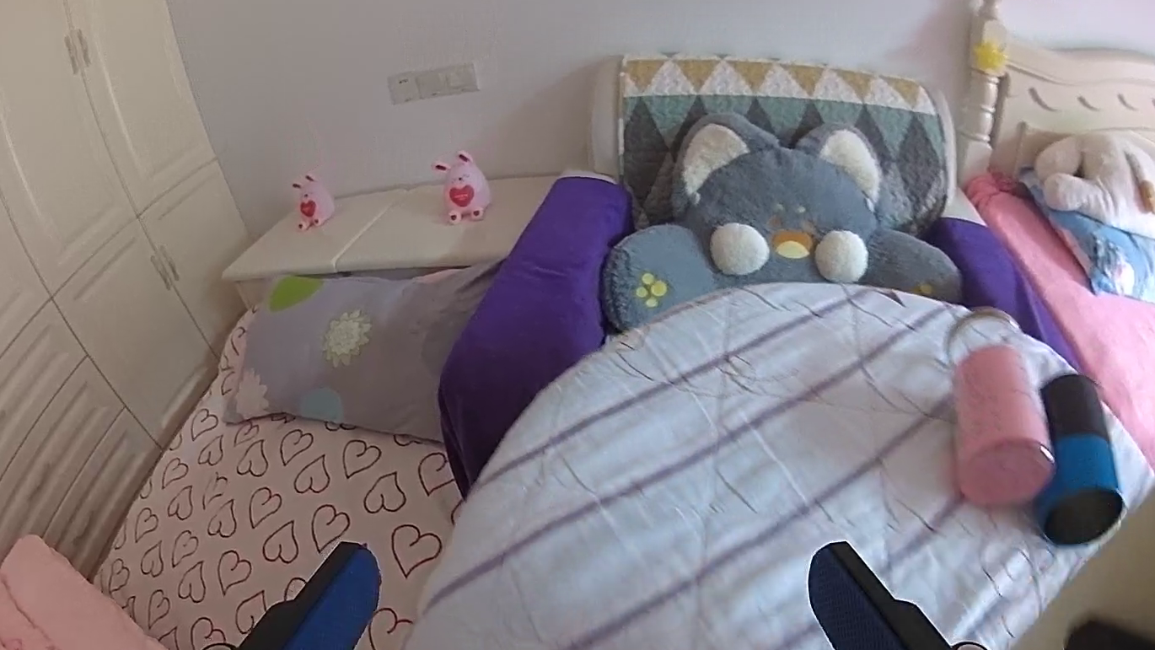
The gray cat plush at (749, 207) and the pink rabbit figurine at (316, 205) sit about 1166 mm from each other.
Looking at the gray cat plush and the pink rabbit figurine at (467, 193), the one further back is the pink rabbit figurine.
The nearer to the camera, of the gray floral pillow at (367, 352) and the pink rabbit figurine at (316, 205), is the gray floral pillow.
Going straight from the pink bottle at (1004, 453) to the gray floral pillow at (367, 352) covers 969 mm.
